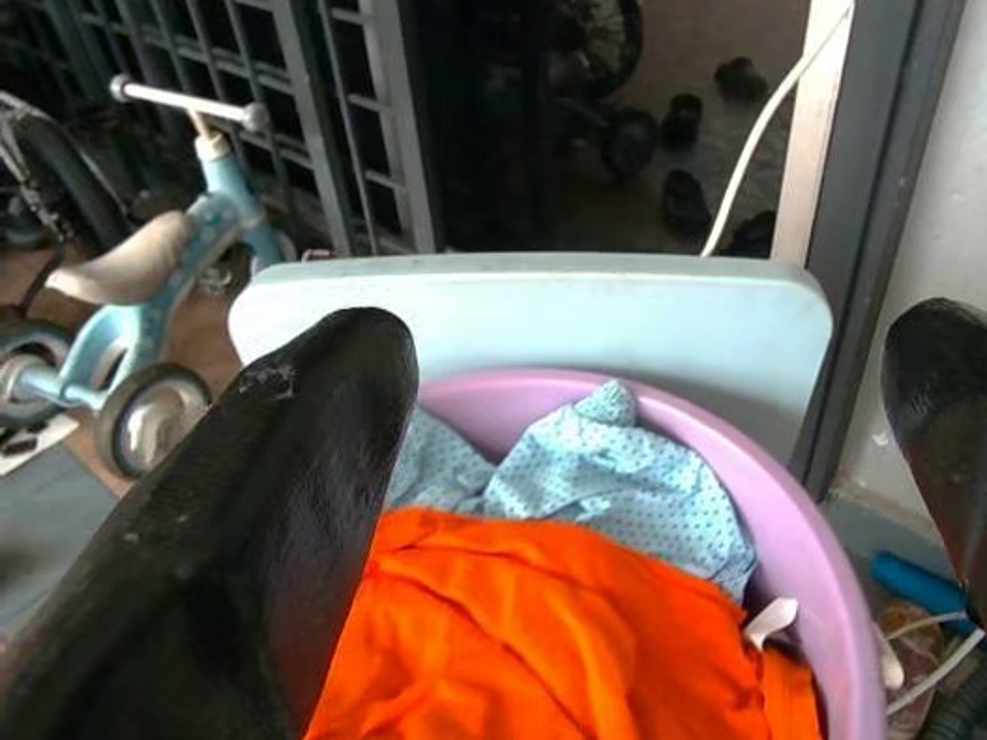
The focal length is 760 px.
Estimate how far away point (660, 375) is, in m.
0.492
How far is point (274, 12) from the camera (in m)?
1.136
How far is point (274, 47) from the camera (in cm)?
123.1
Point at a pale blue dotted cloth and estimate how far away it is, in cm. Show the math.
Pixel: (590, 467)
Edges: (574, 522), (611, 380)
Size in pixels = √((611 − 574)² + (522 − 380)²) = 147 px
True size ≈ 8.4 cm
Depth = focal length × true size ÷ size in pixels = 760 × 8.4 ÷ 147 = 43.4 cm
